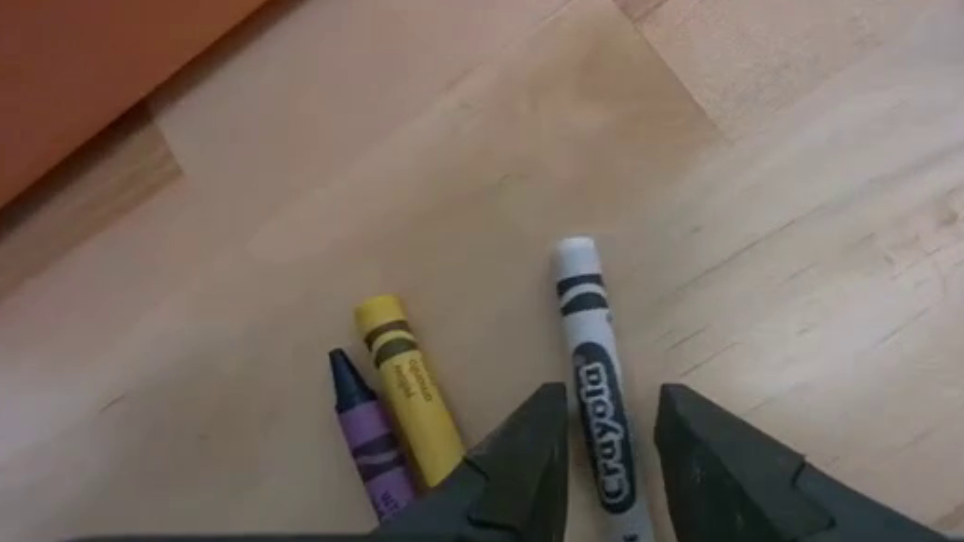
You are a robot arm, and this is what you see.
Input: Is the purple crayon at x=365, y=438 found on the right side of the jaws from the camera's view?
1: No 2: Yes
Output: 1
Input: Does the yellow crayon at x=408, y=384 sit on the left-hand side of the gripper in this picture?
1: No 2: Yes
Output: 2
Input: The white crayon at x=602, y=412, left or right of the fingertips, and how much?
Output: left by 0.3 cm
